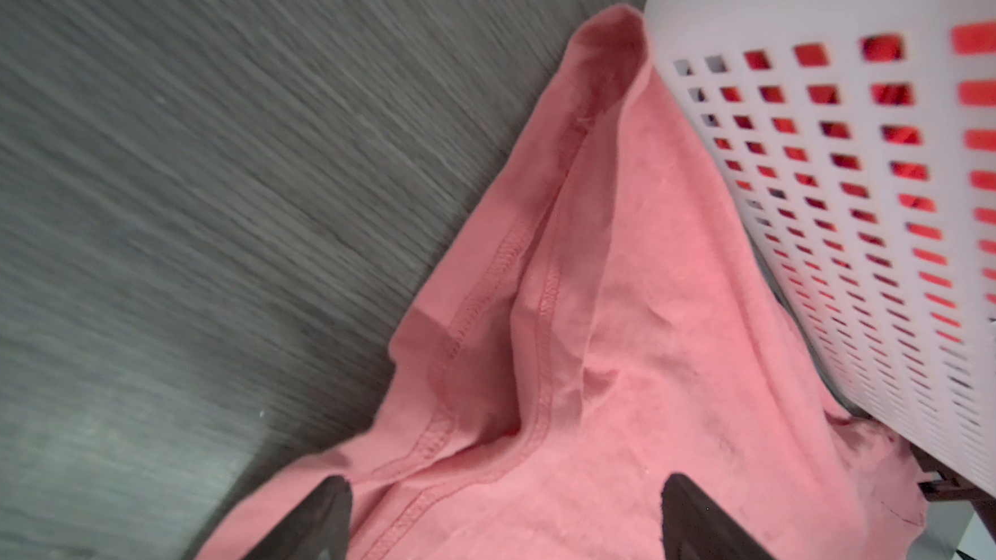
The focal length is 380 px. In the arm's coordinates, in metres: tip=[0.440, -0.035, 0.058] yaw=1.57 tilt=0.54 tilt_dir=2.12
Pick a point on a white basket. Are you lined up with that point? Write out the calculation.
White basket: at (896, 256)
Spot straight below the gripper: (448, 432)
Offset right in the picture ≈ 0.125 m
Offset up in the picture ≈ 0.053 m
Picture right, in the arm's axes = (cos(yaw), sin(yaw)) = (cos(1.57), sin(1.57)) = (0.001, 1.000)
Picture up, in the arm's axes = (-sin(yaw), cos(yaw)) = (-1.000, 0.001)
Move = offset right * picture right + offset up * picture up = 0.125 * (0.001, 1.000) + 0.053 * (-1.000, 0.001) = (-0.053, 0.125) m
Target = tip + move = (0.440, -0.035) + (-0.053, 0.125) = (0.387, 0.090) m
Length of the move = sqrt((-0.053)^2 + 0.125^2) = 0.136 m
Lined up (within 0.02 m)? 0.136 >= 0.02, so no
